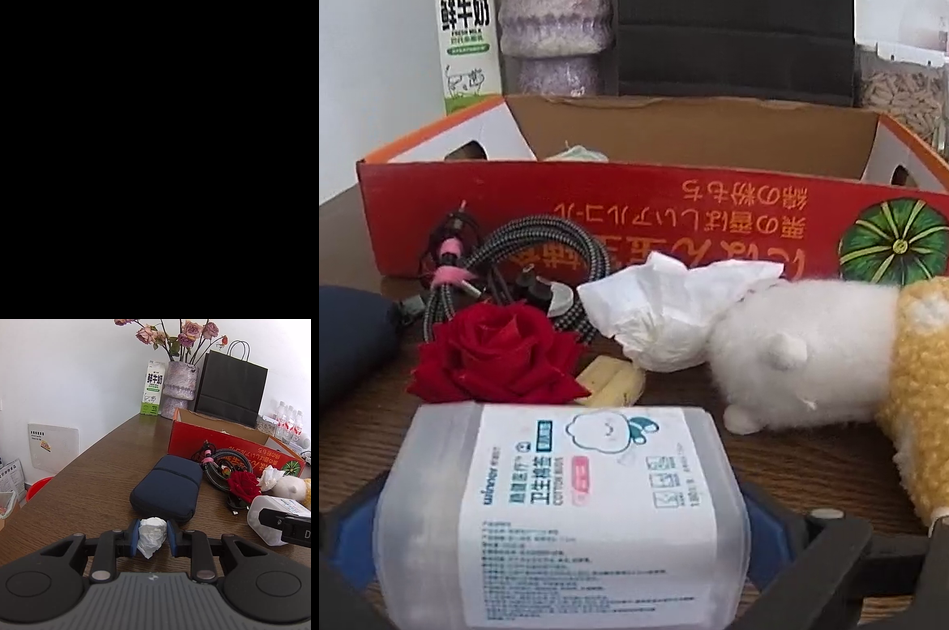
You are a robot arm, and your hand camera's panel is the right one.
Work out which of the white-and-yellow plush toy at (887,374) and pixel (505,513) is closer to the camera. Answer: pixel (505,513)
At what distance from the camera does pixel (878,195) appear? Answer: 260 millimeters
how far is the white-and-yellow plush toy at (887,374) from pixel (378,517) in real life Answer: 160 millimeters
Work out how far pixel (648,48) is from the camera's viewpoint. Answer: 600 millimeters
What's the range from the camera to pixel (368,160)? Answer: 310 millimeters
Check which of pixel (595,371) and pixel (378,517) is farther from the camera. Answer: pixel (595,371)
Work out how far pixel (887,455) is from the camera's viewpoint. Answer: 205 millimeters
